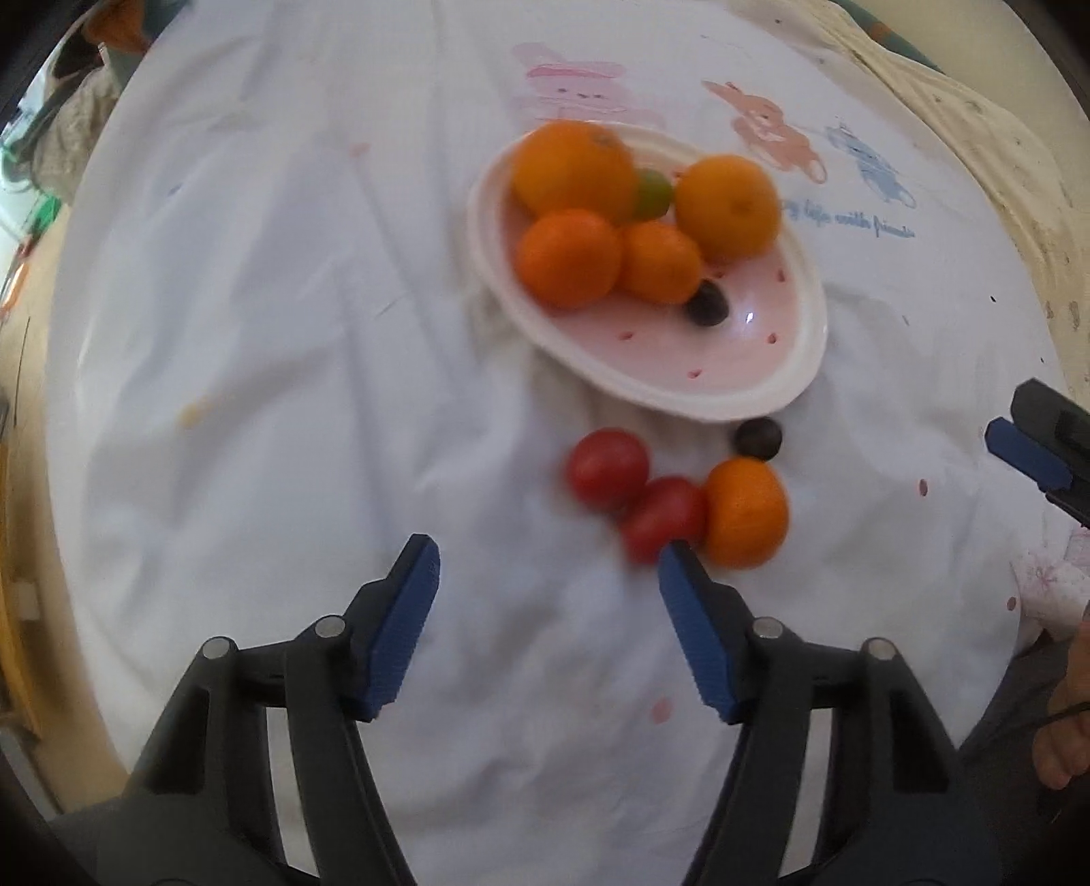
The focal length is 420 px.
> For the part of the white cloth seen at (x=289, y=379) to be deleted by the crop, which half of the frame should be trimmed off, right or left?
Left.
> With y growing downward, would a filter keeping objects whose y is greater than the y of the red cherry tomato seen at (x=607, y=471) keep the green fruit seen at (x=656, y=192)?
No.
